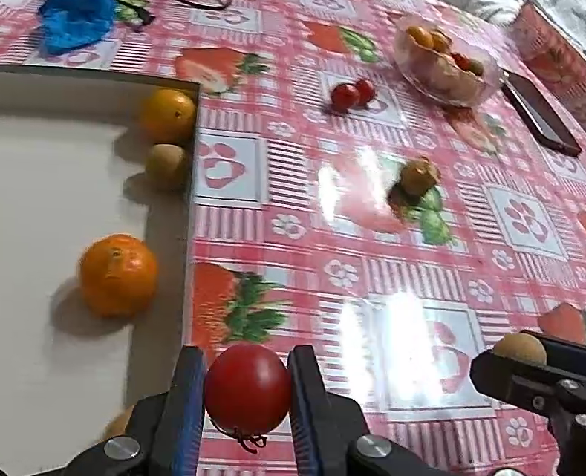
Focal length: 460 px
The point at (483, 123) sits 428 mm from the camera.
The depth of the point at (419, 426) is 200 mm.
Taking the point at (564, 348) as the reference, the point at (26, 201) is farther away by 42 mm.
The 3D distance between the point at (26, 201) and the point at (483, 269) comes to 281 mm.
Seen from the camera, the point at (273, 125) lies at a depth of 320 mm.
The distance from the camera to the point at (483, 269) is 283 mm.
